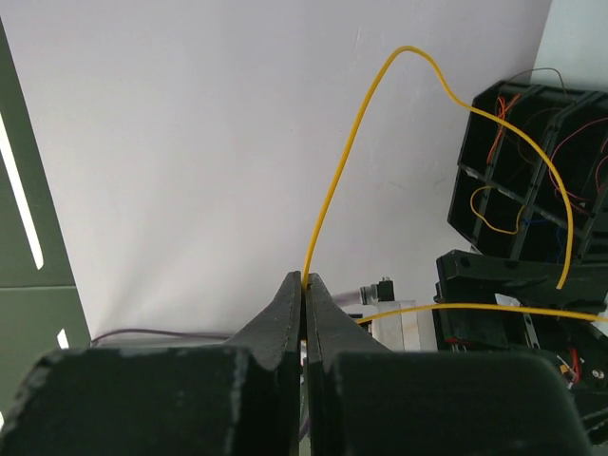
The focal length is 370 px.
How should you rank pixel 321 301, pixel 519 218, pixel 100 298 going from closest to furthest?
pixel 321 301
pixel 519 218
pixel 100 298

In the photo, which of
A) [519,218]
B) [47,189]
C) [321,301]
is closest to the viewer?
[321,301]

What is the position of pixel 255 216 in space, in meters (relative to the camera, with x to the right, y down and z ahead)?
(-0.115, -0.031, 0.809)

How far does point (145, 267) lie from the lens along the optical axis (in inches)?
32.86

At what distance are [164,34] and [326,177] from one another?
0.396 metres

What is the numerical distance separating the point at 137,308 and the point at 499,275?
83.9 cm

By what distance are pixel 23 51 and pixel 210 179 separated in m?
0.374

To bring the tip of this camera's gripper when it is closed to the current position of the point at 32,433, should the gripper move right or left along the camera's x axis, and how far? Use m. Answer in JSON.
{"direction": "left", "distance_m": 0.021}

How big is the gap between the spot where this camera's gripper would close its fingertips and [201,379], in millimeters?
117

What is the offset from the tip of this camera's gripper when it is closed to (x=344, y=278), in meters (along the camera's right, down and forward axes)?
(0.090, 0.102, 0.759)

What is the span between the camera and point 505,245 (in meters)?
0.729

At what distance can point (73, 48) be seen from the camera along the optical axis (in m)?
0.635

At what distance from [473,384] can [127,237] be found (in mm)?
866

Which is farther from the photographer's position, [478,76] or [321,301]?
[478,76]

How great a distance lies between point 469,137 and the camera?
0.772 metres

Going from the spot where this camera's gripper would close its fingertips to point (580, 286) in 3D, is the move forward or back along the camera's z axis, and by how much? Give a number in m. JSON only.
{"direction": "forward", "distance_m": 0.110}

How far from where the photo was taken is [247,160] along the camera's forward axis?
2.469 ft

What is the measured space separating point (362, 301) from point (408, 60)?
0.619m

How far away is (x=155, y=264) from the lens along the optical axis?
2.734 feet

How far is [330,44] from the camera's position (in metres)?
0.678

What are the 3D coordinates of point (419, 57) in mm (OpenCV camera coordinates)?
(213, -331, 706)

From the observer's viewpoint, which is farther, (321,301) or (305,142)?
(305,142)

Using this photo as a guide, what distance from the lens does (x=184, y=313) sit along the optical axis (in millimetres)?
900

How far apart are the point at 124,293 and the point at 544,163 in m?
0.875

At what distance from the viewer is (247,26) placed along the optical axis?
650 mm

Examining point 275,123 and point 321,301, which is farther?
point 275,123

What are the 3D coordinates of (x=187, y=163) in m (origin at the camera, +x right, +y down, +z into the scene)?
(-0.241, -0.133, 0.743)
